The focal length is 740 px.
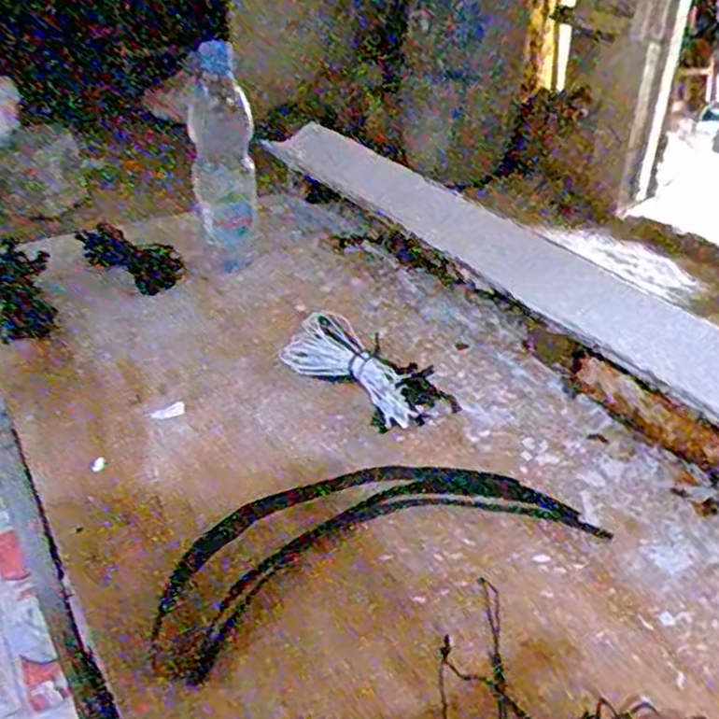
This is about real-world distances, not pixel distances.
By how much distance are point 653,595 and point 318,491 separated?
0.799 ft

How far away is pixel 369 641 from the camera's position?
1.518ft

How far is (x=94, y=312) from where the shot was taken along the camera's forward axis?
2.478ft

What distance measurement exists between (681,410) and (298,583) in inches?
12.90

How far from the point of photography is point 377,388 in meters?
0.623

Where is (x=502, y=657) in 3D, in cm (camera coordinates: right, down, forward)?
(8.8, 18.2, 45.2)

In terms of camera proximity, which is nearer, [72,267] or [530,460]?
[530,460]

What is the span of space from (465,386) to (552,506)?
16.0cm

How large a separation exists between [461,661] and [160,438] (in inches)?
11.98

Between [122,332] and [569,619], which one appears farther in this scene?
[122,332]

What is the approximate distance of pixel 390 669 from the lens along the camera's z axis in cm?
44.7

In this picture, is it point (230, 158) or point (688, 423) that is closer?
point (688, 423)

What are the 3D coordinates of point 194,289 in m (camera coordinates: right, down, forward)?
(-0.175, -0.074, 0.782)

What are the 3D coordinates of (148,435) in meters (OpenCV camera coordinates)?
(-0.175, 0.063, 0.613)

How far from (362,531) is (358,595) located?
5.1cm

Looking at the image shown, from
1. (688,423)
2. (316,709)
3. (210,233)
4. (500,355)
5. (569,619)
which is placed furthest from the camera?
(210,233)

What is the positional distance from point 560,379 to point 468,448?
0.139 m

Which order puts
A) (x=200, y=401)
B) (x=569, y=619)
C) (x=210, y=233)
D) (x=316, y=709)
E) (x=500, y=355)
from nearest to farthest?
(x=316, y=709)
(x=569, y=619)
(x=200, y=401)
(x=500, y=355)
(x=210, y=233)

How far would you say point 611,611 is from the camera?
48.4 cm

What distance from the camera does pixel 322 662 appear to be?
45.1 centimetres

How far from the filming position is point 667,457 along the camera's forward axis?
613 millimetres

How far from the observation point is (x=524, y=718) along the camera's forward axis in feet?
1.378

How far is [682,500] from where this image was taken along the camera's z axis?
0.566 meters
